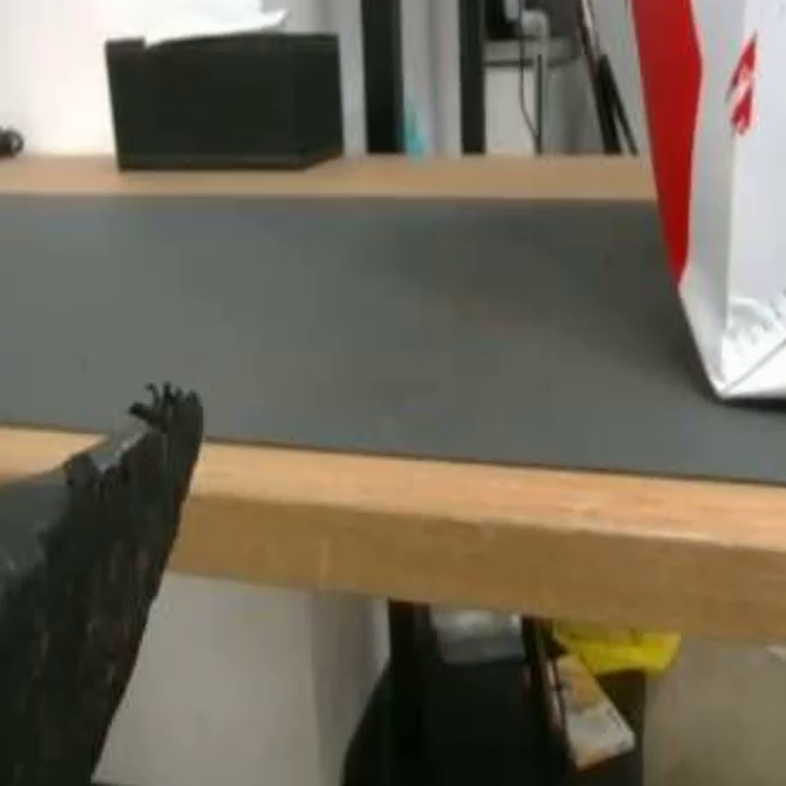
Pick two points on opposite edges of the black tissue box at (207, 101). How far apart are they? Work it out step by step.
Real size: about 22.5 cm
Edge pixels: (111, 103), (342, 99)
Apparent size = sqrt((342 - 111)^2 + (103 - 99)^2) = 231 px
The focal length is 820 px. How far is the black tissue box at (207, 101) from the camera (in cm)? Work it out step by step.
Distance = focal length * real size / apparent size = 820 * 22.5 / 231 = 79.9 cm
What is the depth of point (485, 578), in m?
0.224
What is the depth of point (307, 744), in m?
1.167
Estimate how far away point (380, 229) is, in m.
0.522
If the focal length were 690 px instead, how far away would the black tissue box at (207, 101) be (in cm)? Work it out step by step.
Distance = focal length * real size / apparent size = 690 * 22.5 / 231 = 67.2 cm
